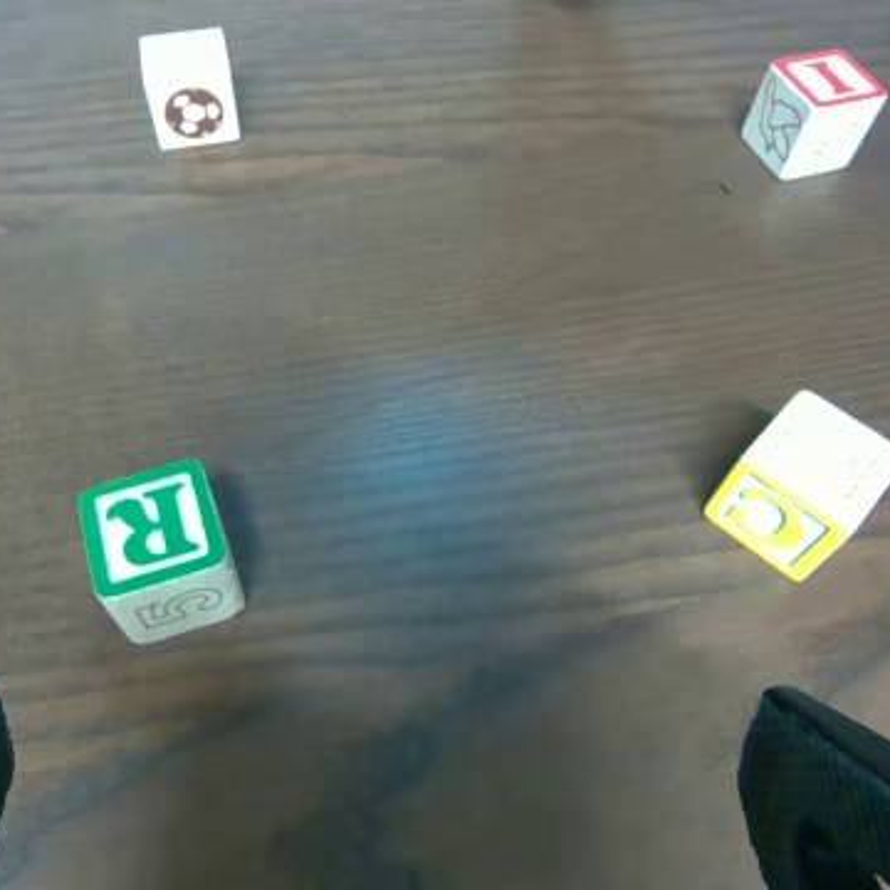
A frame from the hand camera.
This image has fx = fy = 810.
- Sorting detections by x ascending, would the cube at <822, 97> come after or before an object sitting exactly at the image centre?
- After
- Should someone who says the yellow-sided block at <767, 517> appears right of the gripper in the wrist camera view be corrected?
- No
